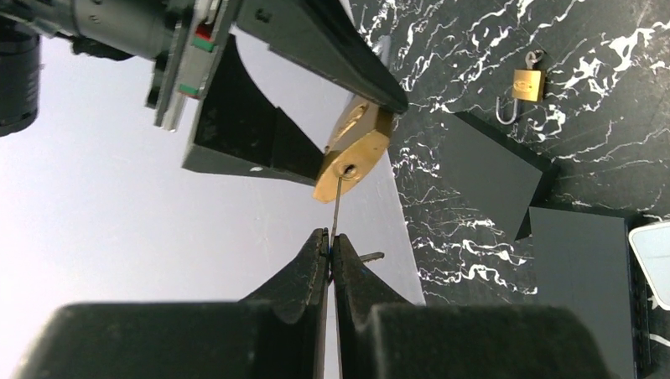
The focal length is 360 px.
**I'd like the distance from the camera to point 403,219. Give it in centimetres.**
About 73.9 cm.

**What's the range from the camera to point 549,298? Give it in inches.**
About 15.7 in.

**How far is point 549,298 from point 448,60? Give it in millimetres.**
About 336 mm.

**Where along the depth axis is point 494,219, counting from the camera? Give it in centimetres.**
About 45.7 cm.

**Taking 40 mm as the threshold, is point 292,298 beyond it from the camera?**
Yes.

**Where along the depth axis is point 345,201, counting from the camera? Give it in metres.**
About 0.715 m.

